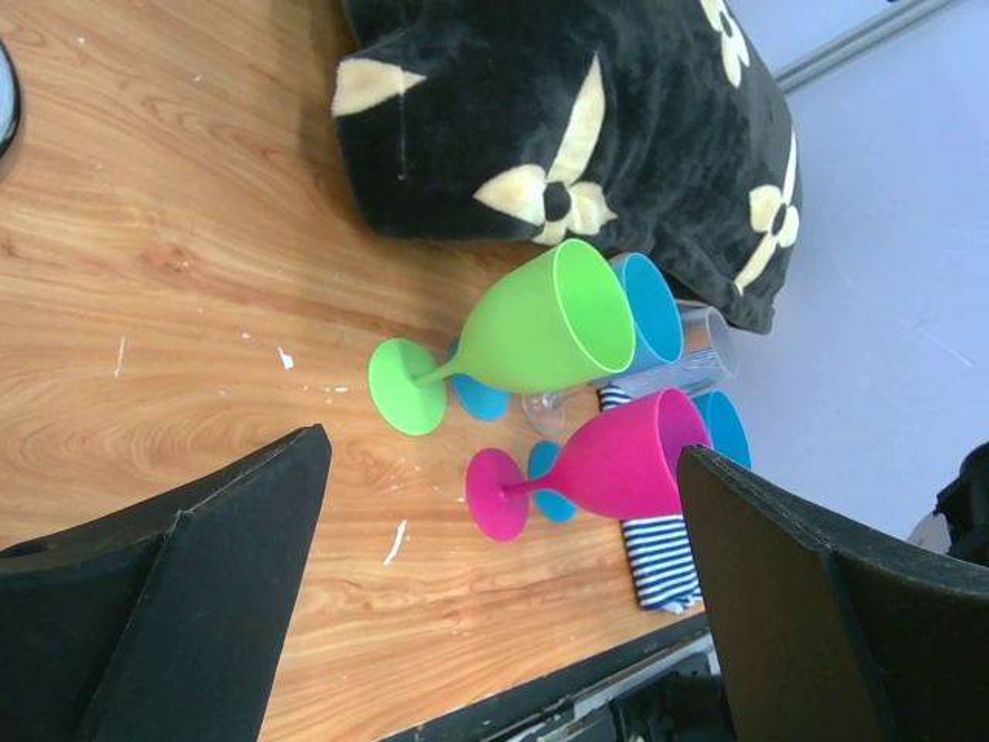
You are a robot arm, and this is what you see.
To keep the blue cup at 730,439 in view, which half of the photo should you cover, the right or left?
left
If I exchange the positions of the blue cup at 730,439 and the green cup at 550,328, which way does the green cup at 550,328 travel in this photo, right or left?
right
